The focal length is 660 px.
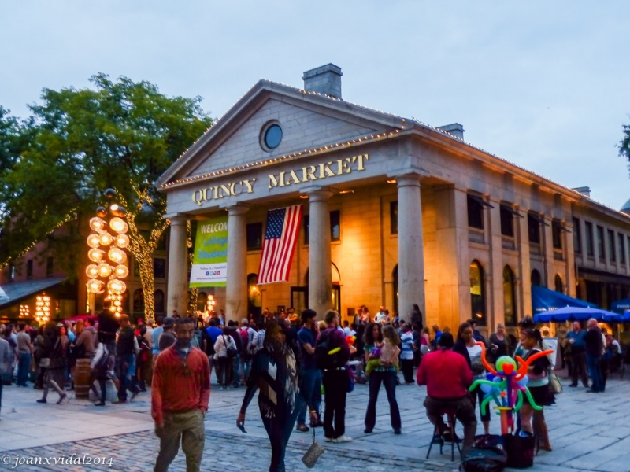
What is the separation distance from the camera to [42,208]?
35.2 m

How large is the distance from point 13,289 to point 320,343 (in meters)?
43.3

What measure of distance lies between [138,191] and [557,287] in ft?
73.7

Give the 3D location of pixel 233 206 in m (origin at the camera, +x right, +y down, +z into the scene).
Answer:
(-3.66, -1.33, 29.61)

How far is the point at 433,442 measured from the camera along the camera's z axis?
8.78 m

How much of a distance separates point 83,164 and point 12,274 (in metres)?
20.9

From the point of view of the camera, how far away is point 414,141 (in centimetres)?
2397

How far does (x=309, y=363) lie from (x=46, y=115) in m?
32.5

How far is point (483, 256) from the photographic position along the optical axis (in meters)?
27.0

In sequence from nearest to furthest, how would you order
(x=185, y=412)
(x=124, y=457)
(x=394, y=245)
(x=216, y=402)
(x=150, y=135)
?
(x=185, y=412)
(x=124, y=457)
(x=216, y=402)
(x=394, y=245)
(x=150, y=135)

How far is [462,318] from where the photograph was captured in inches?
969

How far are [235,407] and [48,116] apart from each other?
1142 inches

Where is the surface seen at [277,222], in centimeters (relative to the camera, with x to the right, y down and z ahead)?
(-156, -58, 2759)

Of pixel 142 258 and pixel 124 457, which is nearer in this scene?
pixel 124 457

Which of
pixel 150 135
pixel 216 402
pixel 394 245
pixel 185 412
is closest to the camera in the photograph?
pixel 185 412

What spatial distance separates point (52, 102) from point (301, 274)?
59.3 ft

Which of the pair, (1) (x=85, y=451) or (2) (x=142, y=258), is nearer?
(1) (x=85, y=451)

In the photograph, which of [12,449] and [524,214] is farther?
[524,214]

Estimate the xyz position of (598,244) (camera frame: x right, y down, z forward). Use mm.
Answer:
(17049, 497, 39625)

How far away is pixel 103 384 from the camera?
1488cm

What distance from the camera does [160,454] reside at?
20.1ft

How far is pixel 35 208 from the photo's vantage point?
35.2 meters

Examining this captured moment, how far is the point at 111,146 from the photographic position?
34.2 meters
